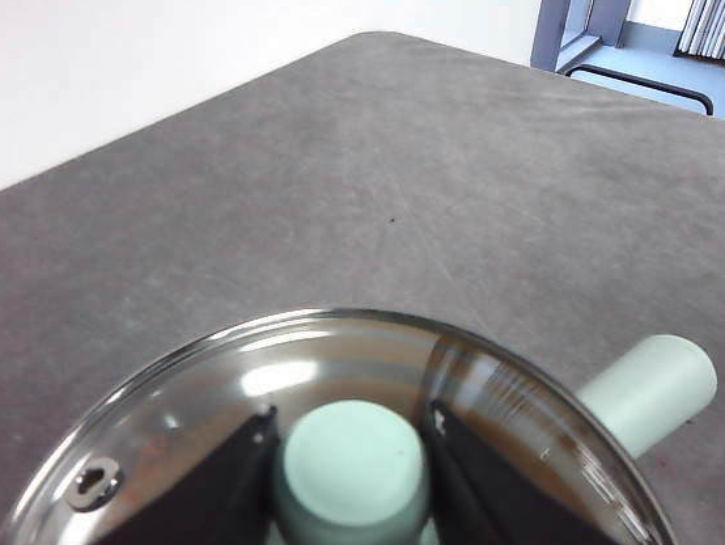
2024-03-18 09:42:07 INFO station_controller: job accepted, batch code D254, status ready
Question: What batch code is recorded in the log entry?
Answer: D254

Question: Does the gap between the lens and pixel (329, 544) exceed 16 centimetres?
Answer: No.

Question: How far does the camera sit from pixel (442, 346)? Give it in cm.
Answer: 18.7

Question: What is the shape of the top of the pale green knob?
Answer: Round

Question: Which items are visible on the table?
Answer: A pot with a lid and a handle

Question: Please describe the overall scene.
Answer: A pot with a transparent, metal-rimmed lid and pale green fittings rests on a grey surface. Two dark, blurred gripper fingers are positioned on either side of the knob. A white wall and part of a bright area with a blue-grey floor are visible in the background.

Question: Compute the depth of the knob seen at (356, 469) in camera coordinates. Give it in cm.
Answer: 11.1

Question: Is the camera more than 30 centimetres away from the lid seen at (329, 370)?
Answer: No.

